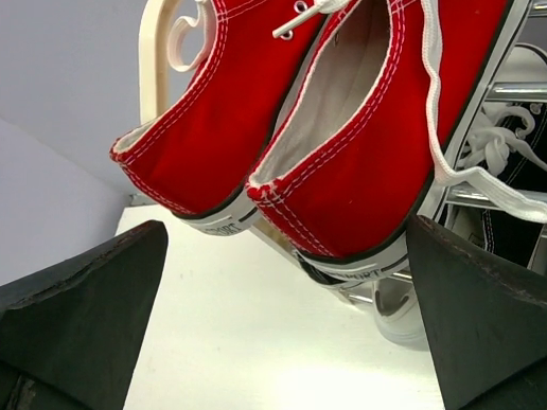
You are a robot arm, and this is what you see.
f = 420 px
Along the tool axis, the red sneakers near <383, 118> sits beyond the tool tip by 2 centimetres.
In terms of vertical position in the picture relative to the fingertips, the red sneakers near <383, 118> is further up.
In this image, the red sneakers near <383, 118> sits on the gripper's right.
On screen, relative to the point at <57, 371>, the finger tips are higher.
